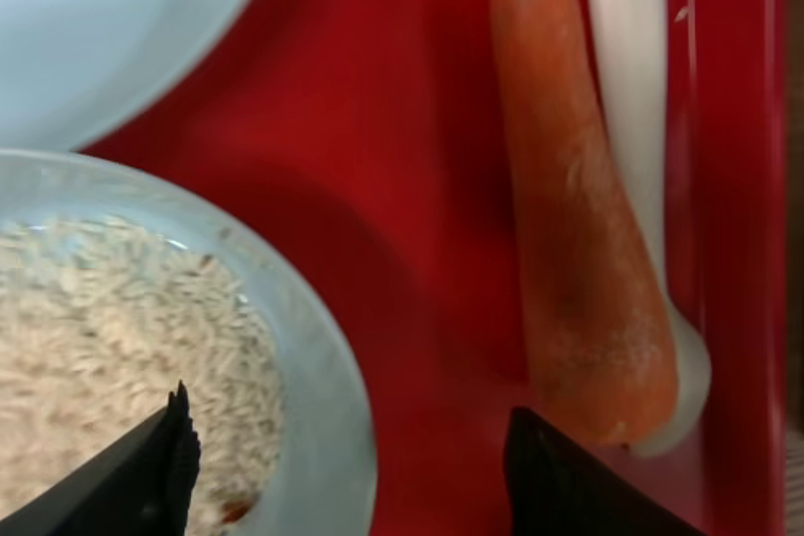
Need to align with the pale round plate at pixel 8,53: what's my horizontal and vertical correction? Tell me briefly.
The move is 6.9 centimeters left and 6.2 centimeters up.
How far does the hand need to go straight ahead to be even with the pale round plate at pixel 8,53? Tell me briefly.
Approx. 4.2 centimeters.
